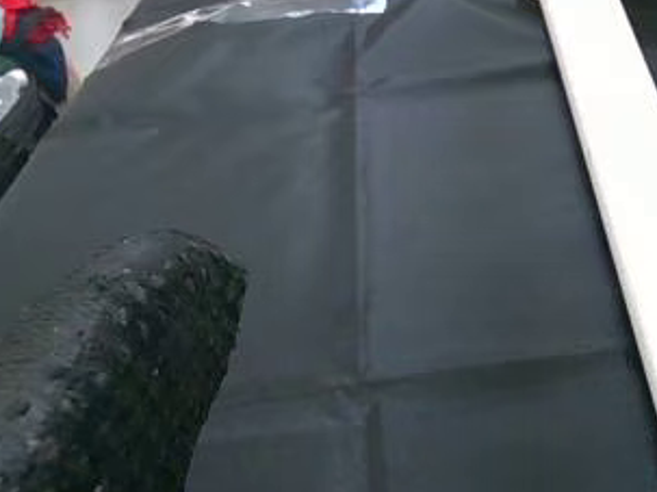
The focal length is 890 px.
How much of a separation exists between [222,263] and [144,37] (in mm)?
438

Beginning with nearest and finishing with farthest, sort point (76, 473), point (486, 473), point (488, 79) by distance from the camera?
1. point (76, 473)
2. point (486, 473)
3. point (488, 79)

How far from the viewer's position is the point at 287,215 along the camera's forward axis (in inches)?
12.31

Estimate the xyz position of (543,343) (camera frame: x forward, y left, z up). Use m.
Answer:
(0.231, -0.057, -0.026)

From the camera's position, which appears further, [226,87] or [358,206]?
[226,87]

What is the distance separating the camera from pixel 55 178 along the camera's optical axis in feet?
1.215

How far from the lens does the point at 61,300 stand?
81mm

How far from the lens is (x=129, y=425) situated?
0.075 metres

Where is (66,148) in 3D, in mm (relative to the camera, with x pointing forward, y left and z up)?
(393, 112, 43)

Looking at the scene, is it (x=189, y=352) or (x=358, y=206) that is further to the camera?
(x=358, y=206)

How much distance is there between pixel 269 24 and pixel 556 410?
1.117 feet

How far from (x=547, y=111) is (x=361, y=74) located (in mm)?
101

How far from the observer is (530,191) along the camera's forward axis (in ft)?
0.975

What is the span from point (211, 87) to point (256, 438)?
24.2 centimetres

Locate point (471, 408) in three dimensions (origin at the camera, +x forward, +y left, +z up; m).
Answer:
(0.217, -0.036, -0.040)

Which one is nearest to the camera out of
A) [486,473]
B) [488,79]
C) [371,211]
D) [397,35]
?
[486,473]

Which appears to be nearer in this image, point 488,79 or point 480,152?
point 480,152

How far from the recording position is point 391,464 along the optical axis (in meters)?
0.207

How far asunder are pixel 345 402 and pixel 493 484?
0.152 ft

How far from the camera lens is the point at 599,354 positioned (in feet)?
0.731

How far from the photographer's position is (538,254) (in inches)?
10.40

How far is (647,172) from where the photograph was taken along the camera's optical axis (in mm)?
252
